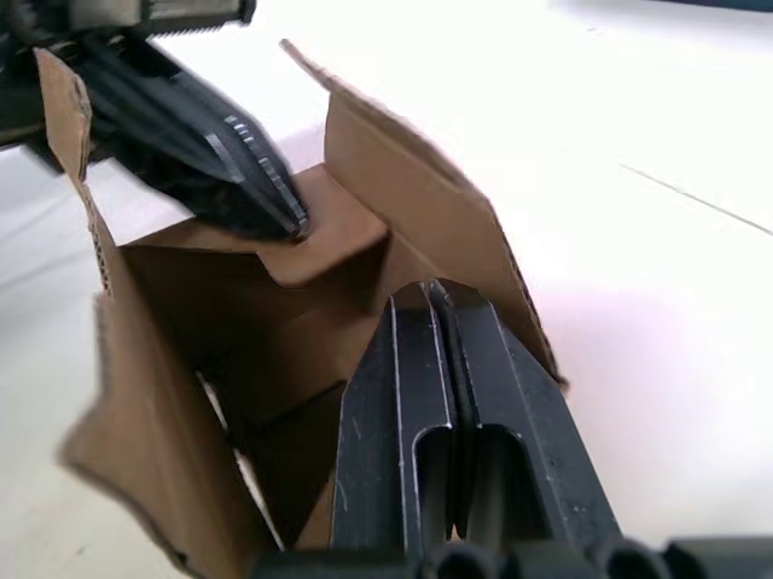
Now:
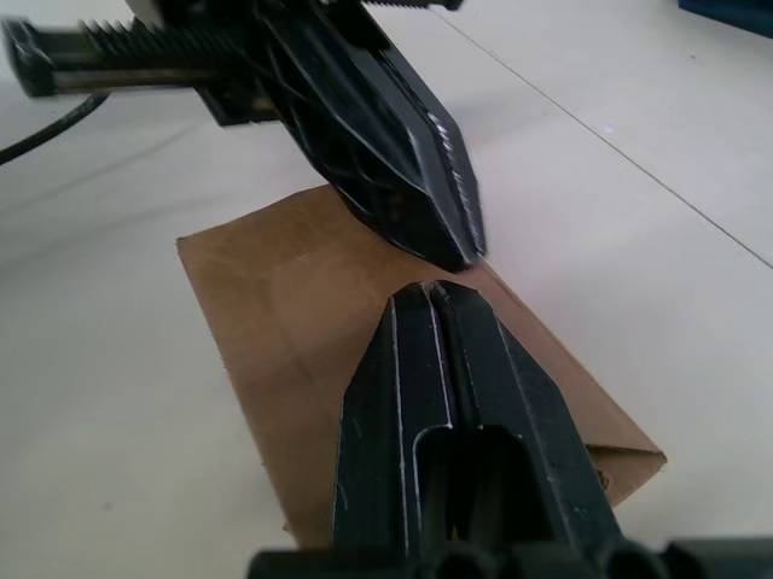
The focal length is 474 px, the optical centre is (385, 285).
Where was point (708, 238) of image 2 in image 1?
[628, 187]
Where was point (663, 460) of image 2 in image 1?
[562, 380]
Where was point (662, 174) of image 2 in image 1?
[576, 139]
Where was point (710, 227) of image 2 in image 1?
[628, 177]
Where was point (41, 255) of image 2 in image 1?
out of view
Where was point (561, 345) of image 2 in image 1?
hidden
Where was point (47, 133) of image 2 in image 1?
out of view
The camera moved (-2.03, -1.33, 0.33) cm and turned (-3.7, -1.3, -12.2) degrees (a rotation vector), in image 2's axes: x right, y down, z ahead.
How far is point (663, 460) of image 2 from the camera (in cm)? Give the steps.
Same point in image 1: (562, 380)
Lens distortion: small
With the camera's turn undone = (562, 380) rotated by (3.7, 1.3, 12.2) degrees = (551, 385)
Parallax in x = 551 - 663 = -112 px
Pixels from centre = 551 - 385 = 166 px
Depth = (focal length * move right - pixels from centre * move ahead) / parallax = (474 * (-2.03) - 166 * 0.33) / (-112) = (-962.22 - 54.78) / (-112) = -1017 / (-112) = 9.1 cm
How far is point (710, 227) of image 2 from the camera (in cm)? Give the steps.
Same point in image 1: (628, 177)
Lens distortion: small
With the camera's turn undone = (628, 177) rotated by (3.7, 1.3, 12.2) degrees = (666, 200)
Parallax in x = 666 - 710 = -44 px
Pixels from centre = 666 - 385 = 281 px
Depth = (focal length * move right - pixels from centre * move ahead) / parallax = (474 * (-2.03) - 281 * 0.33) / (-44) = (-962.22 - 92.73) / (-44) = -1054.95 / (-44) = 24.0 cm
